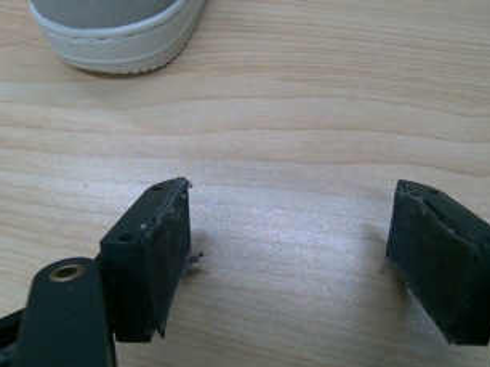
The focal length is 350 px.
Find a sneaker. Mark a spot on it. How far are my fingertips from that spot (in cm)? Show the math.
Where the fingertips would meet: at (289, 212), depth ≈ 11.2 cm
Sneaker: at (112, 36), depth ≈ 12.1 cm
Forward = object depth - fingertip depth = 12.1 - 11.2 = 0.9 cm
Right of the fingertips ≈ -6.1 cm
Down from the fingertips ≈ -6.1 cm
Straight-line distance = sqrt(forward^2 + right^2 + down^2) = sqrt(0.9^2 + (-6.1)^2 + (-6.1)^2) = 8.7 cm
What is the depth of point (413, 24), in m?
0.159
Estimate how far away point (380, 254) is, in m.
0.106
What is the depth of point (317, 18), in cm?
16.0
